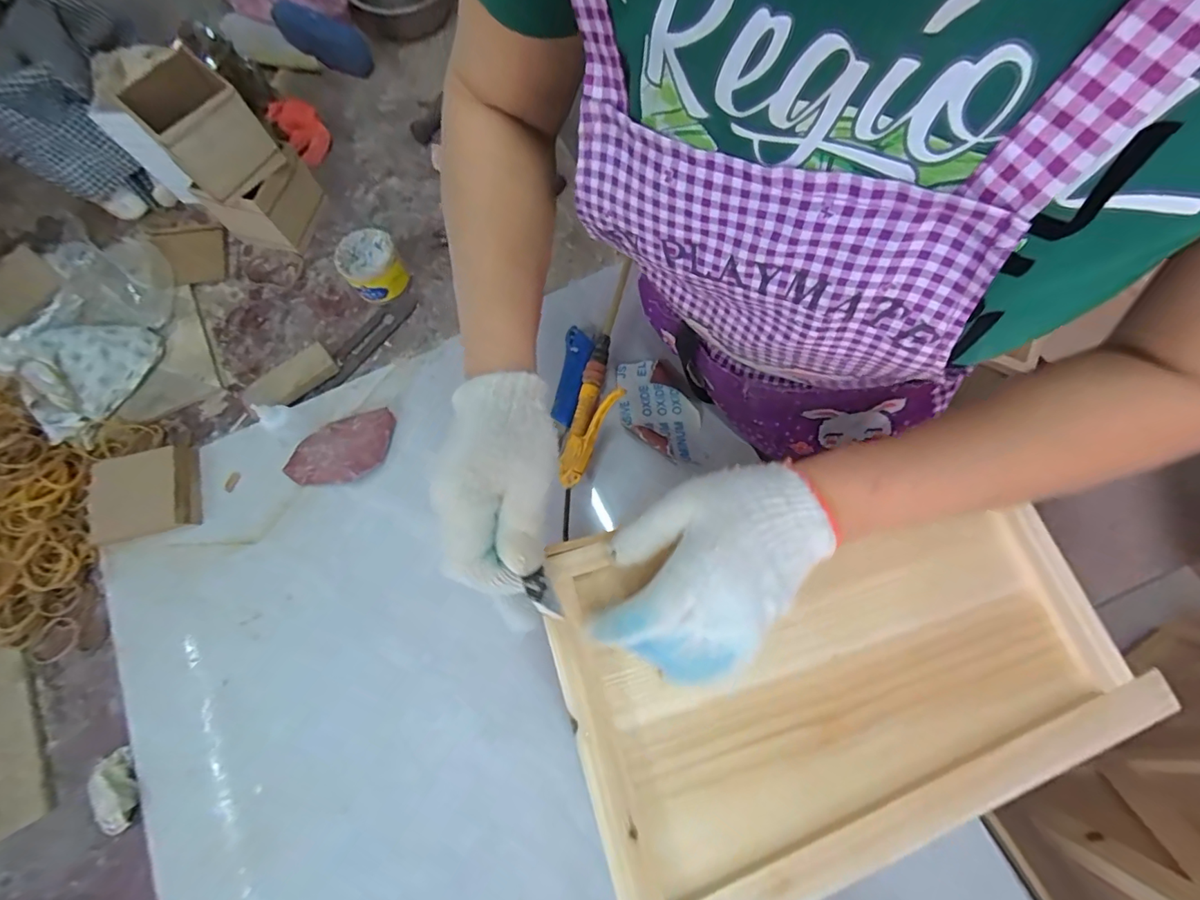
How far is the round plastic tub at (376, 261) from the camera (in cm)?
67.9
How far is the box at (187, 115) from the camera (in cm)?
60.2
